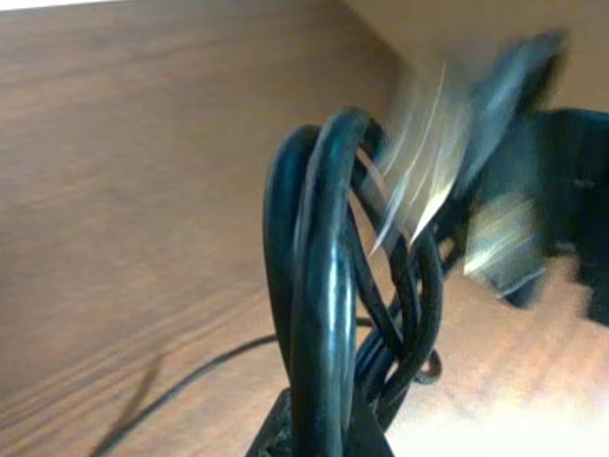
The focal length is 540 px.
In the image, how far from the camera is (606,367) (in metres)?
0.634

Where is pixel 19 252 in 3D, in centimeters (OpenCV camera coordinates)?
(-22.4, 1.9, 43.7)

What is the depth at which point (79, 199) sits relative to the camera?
48.7cm

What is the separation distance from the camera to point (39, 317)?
16.25 inches

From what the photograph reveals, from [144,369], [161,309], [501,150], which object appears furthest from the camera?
[161,309]

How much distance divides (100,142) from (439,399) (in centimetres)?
41.0

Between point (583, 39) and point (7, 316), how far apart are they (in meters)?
0.732

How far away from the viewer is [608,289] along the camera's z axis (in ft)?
0.563

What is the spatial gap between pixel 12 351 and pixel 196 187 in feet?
0.737

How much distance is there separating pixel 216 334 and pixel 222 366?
0.093 ft

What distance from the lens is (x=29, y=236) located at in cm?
44.8

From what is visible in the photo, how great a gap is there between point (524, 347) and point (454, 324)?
0.094 meters

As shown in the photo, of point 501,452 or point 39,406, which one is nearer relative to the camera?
point 39,406

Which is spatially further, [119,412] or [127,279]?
[127,279]

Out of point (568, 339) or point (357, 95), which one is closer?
point (568, 339)

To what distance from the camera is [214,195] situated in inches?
21.68

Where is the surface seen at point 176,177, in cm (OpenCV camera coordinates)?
(-12.7, -5.1, 54.6)

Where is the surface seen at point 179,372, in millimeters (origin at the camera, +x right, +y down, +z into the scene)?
(-97, 113, 428)

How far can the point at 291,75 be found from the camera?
73.0cm

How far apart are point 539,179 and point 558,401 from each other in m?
0.480

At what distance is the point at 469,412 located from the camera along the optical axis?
515 mm

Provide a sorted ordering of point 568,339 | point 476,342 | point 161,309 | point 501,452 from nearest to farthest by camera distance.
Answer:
point 161,309, point 501,452, point 476,342, point 568,339

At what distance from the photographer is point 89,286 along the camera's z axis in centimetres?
44.2
